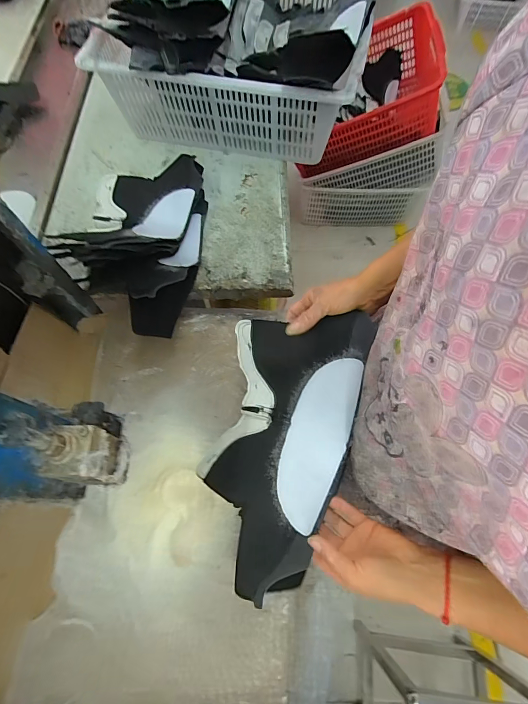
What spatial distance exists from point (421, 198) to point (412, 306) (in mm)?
1406

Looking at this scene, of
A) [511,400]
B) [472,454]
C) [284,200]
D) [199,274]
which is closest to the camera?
[511,400]

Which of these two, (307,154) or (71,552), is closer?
(71,552)

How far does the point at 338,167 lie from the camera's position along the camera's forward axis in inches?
51.44

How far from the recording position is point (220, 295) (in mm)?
688

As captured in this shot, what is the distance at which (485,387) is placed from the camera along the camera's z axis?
19.7 centimetres

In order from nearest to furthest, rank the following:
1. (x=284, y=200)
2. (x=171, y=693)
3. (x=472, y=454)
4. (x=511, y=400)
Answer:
(x=511, y=400) → (x=472, y=454) → (x=171, y=693) → (x=284, y=200)

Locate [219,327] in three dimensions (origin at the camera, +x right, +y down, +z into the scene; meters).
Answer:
(-0.089, -0.049, 0.704)

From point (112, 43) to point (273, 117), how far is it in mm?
348

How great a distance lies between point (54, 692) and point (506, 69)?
0.79 meters

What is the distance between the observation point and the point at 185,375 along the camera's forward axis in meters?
0.66

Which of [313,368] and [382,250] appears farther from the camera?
[382,250]

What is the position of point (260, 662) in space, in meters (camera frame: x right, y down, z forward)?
(-0.005, 0.444, 0.499)

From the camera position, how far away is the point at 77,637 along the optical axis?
49.5 centimetres

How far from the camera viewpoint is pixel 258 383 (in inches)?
20.02

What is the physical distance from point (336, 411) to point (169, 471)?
1.069 feet

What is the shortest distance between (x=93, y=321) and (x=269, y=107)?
0.55m

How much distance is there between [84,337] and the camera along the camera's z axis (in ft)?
2.34

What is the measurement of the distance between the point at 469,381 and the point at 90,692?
63.5cm

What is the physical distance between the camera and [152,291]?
0.52 meters

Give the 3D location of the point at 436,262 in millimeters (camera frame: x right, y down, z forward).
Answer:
(115, -60, 234)

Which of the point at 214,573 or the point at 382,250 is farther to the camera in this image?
the point at 382,250

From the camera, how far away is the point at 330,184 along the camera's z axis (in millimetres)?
1377
